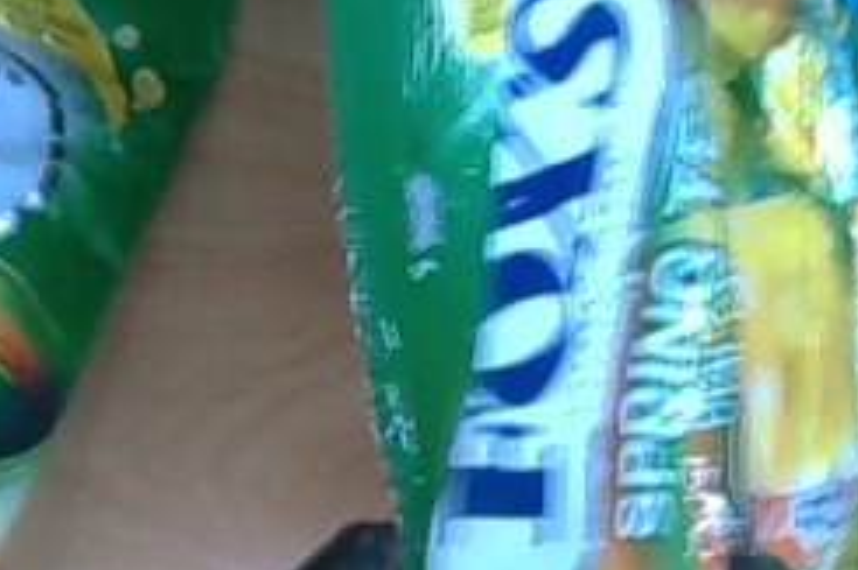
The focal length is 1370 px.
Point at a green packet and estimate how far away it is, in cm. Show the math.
Pixel: (530, 187)
Endpoints: (344, 227), (720, 189)
Apparent span = sqrt((720 - 344)^2 + (227 - 189)^2) = 378 px
Physical span: about 4.6 cm
Distance from the camera = focal length * physical span / apparent span = 1370 * 4.6 / 378 = 16.7 cm
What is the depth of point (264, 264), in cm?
23.2
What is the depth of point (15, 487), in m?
0.194
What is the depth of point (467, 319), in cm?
15.6
